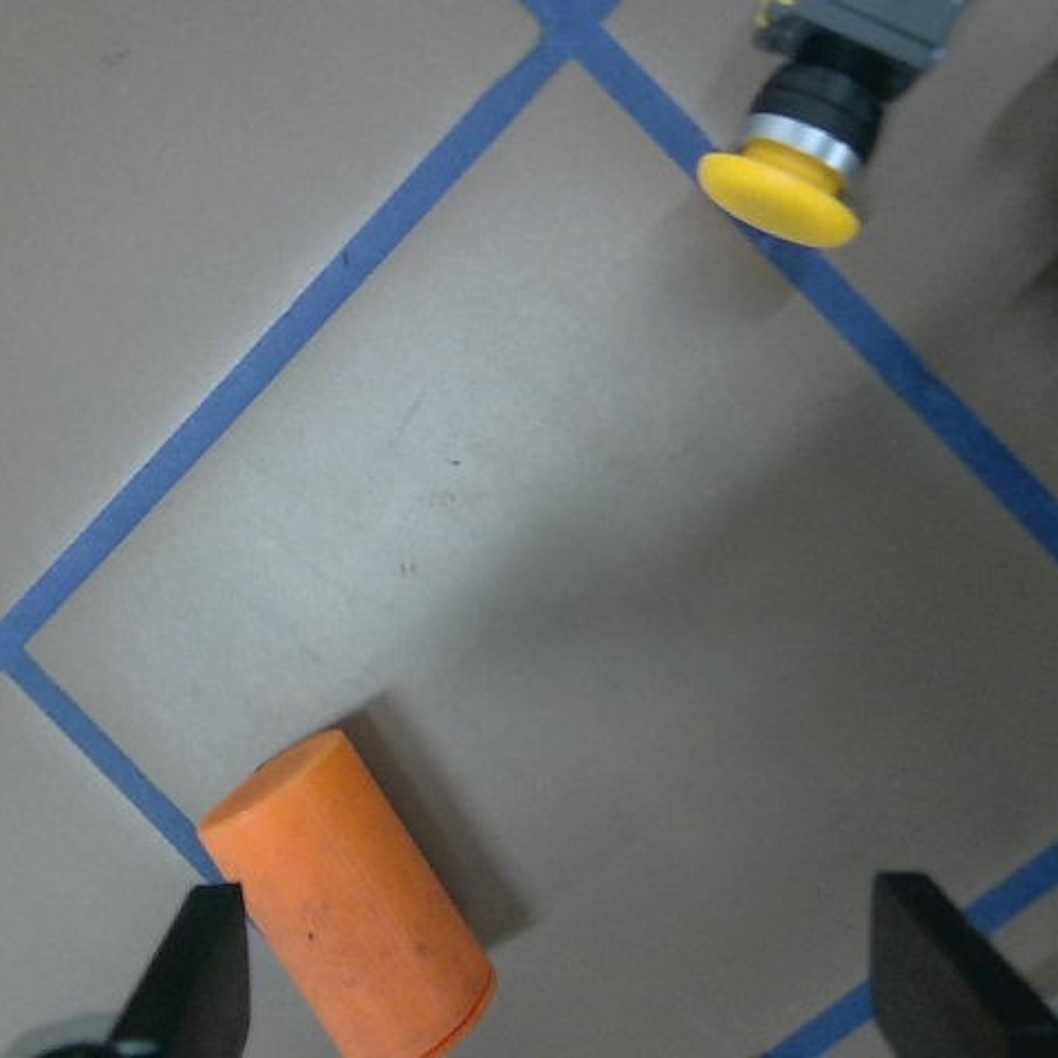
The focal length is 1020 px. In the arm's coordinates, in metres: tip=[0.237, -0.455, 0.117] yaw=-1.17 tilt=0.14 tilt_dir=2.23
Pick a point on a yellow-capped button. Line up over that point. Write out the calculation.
Yellow-capped button: at (770, 186)
Going straight down, the gripper lands at: (579, 677)
Error right in the picture ≈ 0.043 m
Error up in the picture ≈ 0.121 m
Picture right, in the arm's axes = (cos(yaw), sin(yaw)) = (cos(-1.17), sin(-1.17)) = (0.390, -0.921)
Picture up, in the arm's axes = (-sin(yaw), cos(yaw)) = (0.921, 0.390)
Move = error right · picture right + error up · picture up = 0.043 · (0.390, -0.921) + 0.121 · (0.921, 0.390) = (0.128, 0.008) m
Goal = tip + move = (0.237, -0.455) + (0.128, 0.008) = (0.365, -0.447) m
Distance to move = √(0.128² + 0.008²) = 0.128 m
Lined up before moving (within 0.02 m)? 0.128 ≥ 0.02, so no
